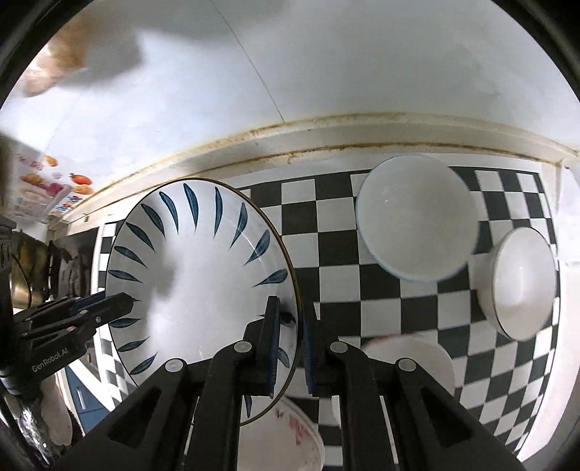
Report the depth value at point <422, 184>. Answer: About 6.5 inches.
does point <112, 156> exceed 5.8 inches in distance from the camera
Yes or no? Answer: Yes.
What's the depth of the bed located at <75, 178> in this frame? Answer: I'd need a view that shows the bed, and this one doesn't.
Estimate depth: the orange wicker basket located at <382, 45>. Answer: I don't see the orange wicker basket anywhere in the frame.
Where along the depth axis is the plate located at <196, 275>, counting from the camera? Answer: About 6.2 inches.
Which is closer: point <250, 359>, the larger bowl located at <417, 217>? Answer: Point <250, 359>.
